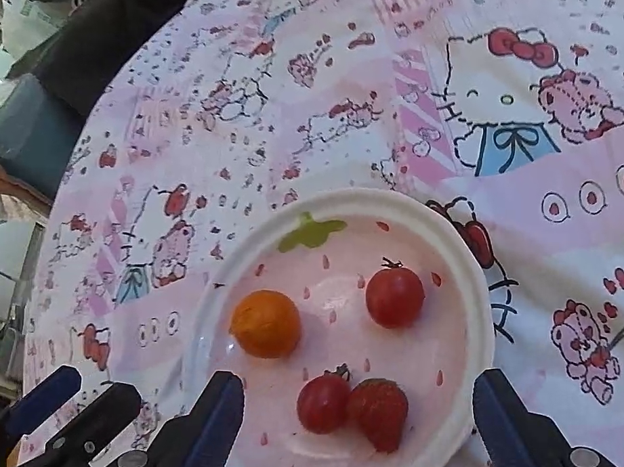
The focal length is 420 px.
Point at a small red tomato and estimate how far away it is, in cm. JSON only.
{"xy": [395, 288], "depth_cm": 22.0}
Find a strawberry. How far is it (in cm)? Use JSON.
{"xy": [376, 407], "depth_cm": 19.7}
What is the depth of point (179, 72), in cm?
48.8
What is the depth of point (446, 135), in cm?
25.0
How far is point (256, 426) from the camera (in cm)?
24.7
